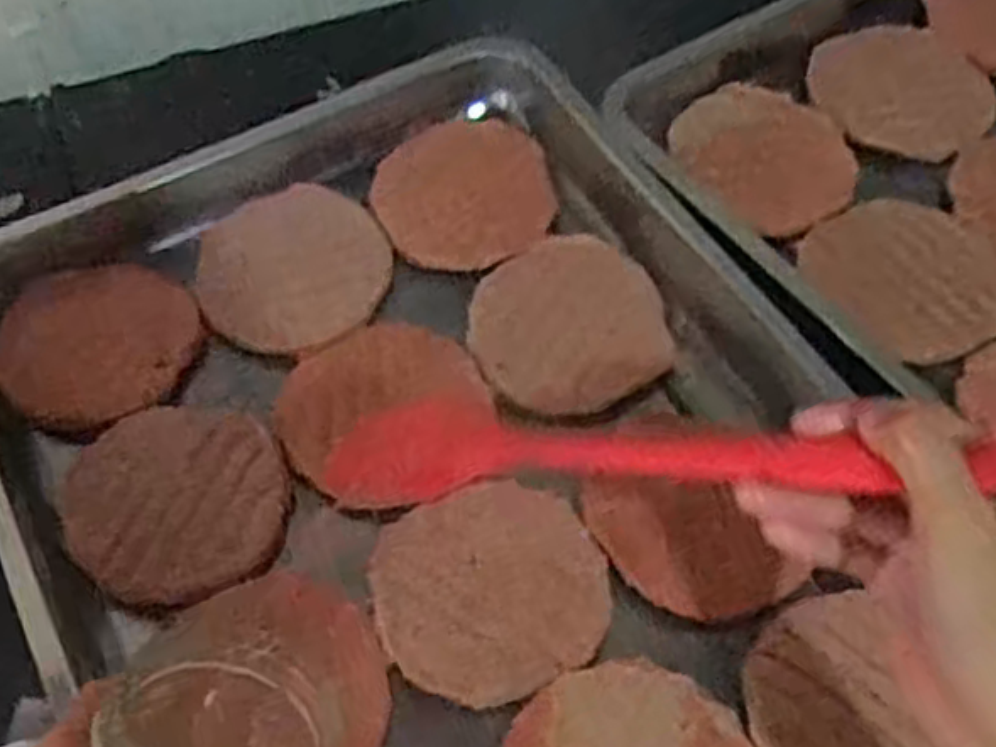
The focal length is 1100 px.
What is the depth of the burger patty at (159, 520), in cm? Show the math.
Opposite edges: (56, 508), (290, 508)
Real size ≈ 11.8 cm
Apparent size = 290 - 56 = 234 px
Distance = focal length × real size / apparent size = 1100 × 11.8 / 234 = 55.5 cm
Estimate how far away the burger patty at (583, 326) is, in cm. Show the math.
Opposite edges: (484, 377), (653, 281)
Real size ≈ 10.7 cm
Apparent size = √((653 - 484)² + (377 - 281)²) = 194 px
Distance = focal length × real size / apparent size = 1100 × 10.7 / 194 = 60.7 cm
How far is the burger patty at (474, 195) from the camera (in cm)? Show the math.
Opposite edges: (367, 195), (555, 195)
Real size ≈ 11.3 cm
Apparent size = 555 - 367 = 188 px
Distance = focal length × real size / apparent size = 1100 × 11.3 / 188 = 66.1 cm
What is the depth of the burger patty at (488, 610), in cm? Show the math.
Opposite edges: (369, 595), (612, 595)
Real size ≈ 11.6 cm
Apparent size = 612 - 369 = 243 px
Distance = focal length × real size / apparent size = 1100 × 11.6 / 243 = 52.5 cm
